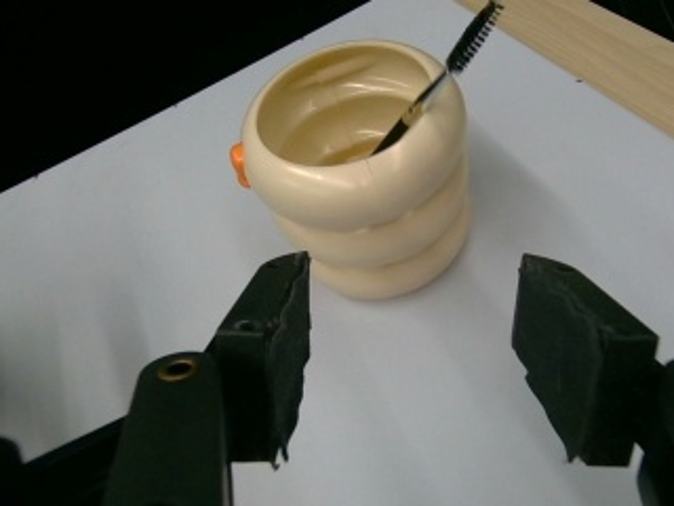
Prompt: At which pixel can you see the cup, and how far away, in mm?
Response: column 365, row 167, 178 millimetres

Prompt: Need depth of the spot at pixel column 550, row 334 from the camera. A rough figure will do. Reply in plain English.
Response: The spot at pixel column 550, row 334 sits about 82 millimetres away.

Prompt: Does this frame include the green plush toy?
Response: no

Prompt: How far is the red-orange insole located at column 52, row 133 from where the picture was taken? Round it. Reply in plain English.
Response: I can't see the red-orange insole here.

